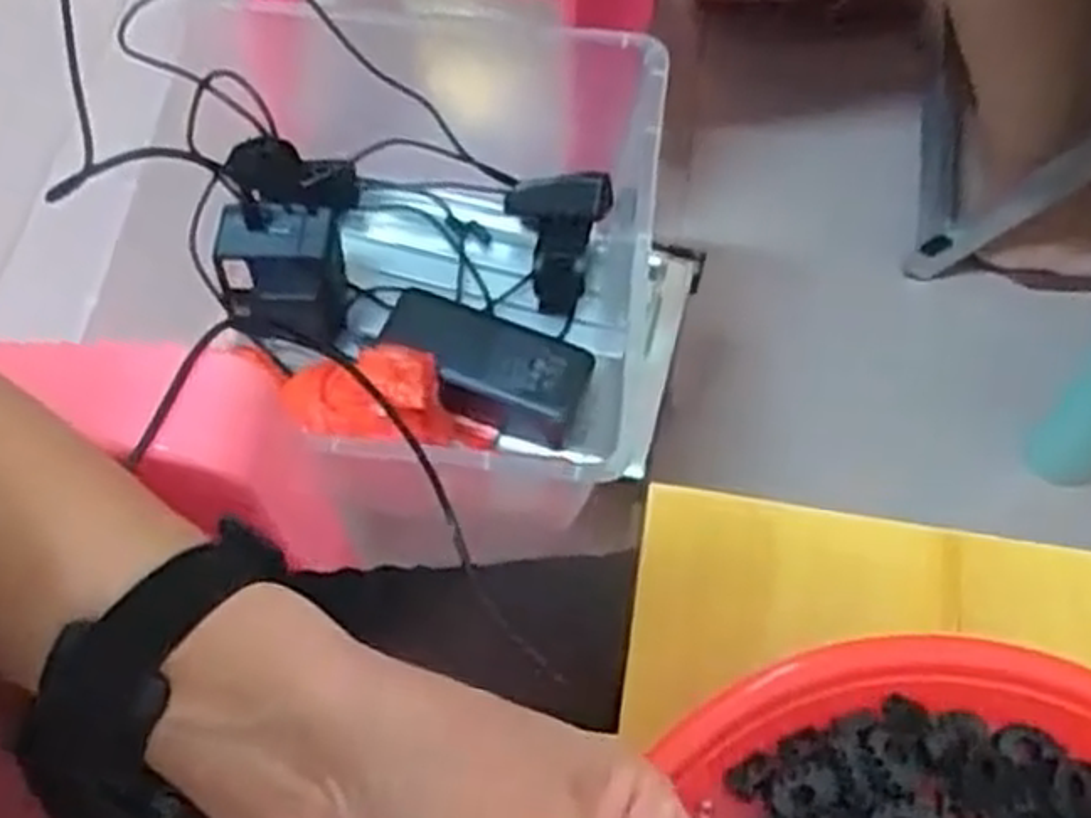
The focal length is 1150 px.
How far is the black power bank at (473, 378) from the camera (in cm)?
71.8
